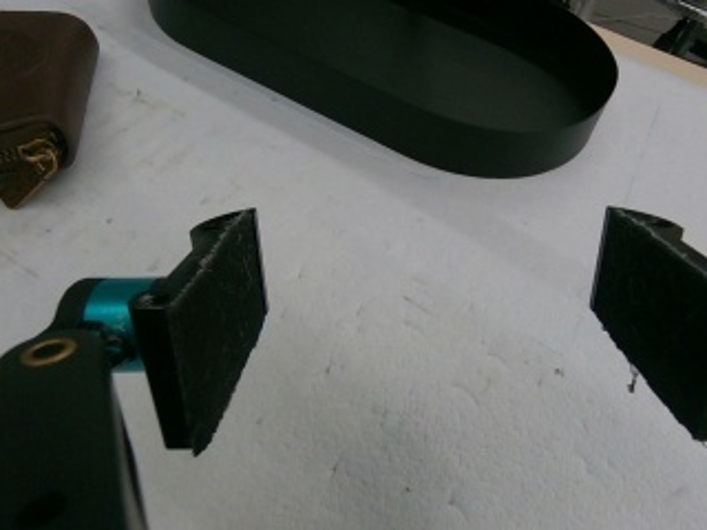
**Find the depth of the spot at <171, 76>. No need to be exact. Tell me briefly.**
0.26 meters from the camera.

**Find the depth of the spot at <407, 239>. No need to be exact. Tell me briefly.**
0.21 meters from the camera.

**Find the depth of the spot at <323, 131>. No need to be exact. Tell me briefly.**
0.25 meters from the camera.

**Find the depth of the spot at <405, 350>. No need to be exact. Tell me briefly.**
0.18 meters from the camera.

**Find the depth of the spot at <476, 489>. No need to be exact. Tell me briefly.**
0.15 meters from the camera.

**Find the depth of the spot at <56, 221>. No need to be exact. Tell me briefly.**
0.20 meters from the camera.

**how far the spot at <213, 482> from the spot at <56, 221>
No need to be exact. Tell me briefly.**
It's about 0.13 meters.

